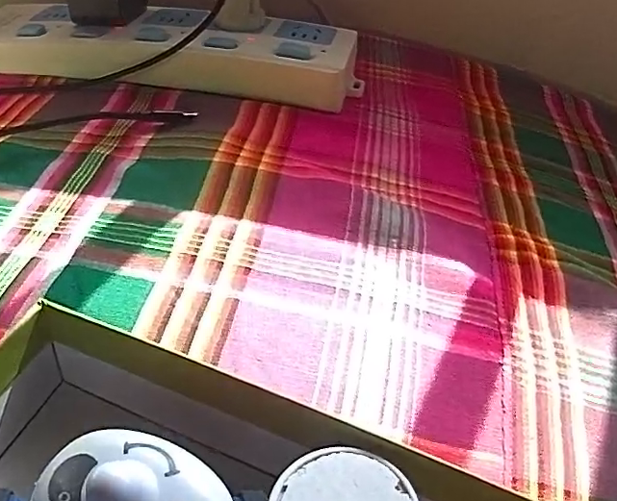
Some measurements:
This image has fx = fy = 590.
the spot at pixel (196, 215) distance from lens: 23.6 cm
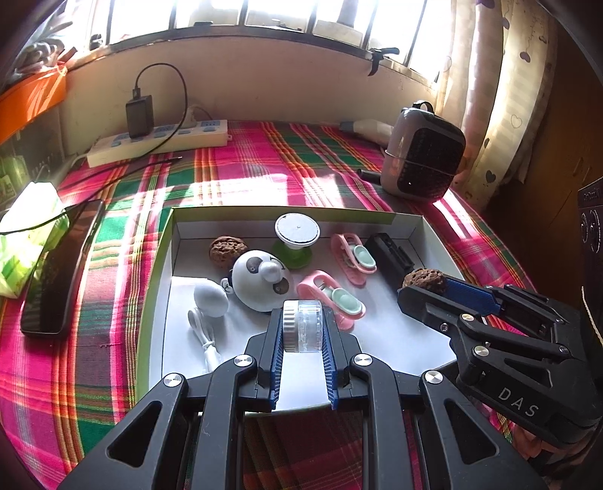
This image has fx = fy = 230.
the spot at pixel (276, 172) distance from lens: 28.6 cm
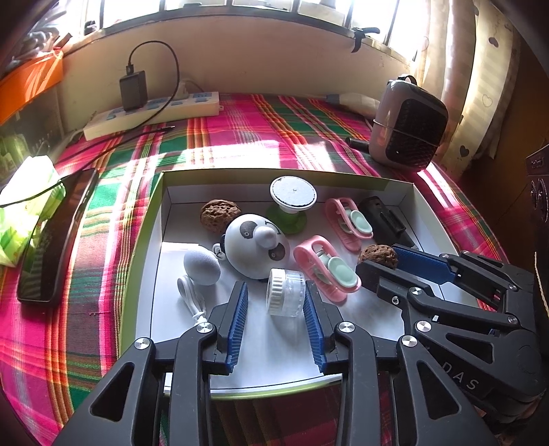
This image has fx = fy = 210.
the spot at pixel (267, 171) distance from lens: 15.8 cm
